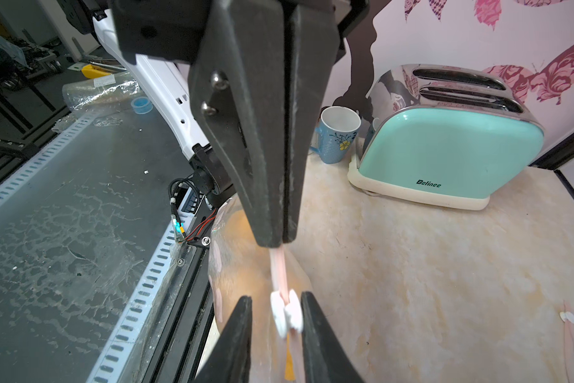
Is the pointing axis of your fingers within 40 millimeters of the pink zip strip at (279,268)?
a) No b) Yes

b

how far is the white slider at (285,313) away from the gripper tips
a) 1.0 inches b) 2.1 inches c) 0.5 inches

c

